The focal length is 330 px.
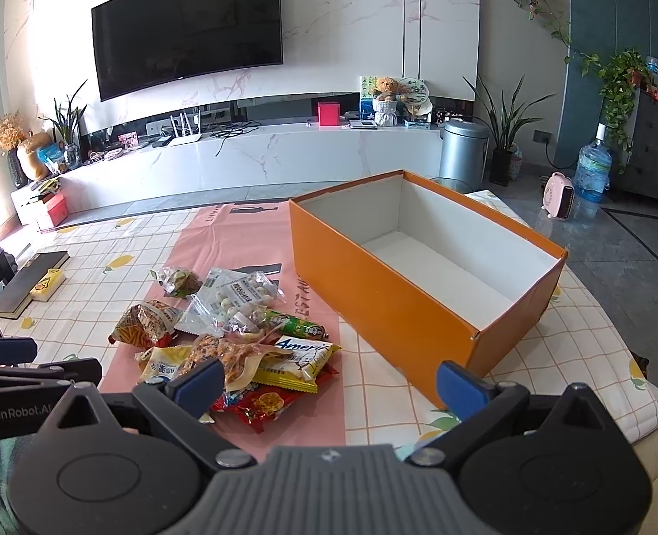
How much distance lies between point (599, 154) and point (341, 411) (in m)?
2.42

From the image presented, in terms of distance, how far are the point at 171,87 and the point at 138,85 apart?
8.60 inches

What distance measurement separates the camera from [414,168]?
5.964ft

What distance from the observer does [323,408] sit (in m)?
0.30

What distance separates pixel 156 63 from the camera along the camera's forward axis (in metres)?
1.48

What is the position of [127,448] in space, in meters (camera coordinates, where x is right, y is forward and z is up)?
(-0.041, 0.051, -0.036)

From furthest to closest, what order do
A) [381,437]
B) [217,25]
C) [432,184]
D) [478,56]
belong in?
[478,56]
[217,25]
[432,184]
[381,437]

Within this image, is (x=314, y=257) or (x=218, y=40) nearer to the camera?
(x=314, y=257)

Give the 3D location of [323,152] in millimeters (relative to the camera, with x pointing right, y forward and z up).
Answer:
(-34, 1758, 632)

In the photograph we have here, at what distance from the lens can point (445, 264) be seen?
493 millimetres

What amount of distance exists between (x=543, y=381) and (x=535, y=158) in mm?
2320

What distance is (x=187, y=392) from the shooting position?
0.09 meters

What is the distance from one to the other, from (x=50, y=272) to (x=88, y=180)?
1.70 m

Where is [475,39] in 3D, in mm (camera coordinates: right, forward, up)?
(884, 1536, 1413)

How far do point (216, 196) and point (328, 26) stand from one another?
117.5cm

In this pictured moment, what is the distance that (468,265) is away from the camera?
0.47 meters

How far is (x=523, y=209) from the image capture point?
1.60 meters

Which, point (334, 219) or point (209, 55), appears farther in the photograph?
point (209, 55)

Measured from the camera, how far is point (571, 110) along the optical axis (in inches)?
68.21

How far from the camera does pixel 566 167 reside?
2001 mm

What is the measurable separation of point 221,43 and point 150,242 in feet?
4.97

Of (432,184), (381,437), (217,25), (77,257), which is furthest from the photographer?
(217,25)
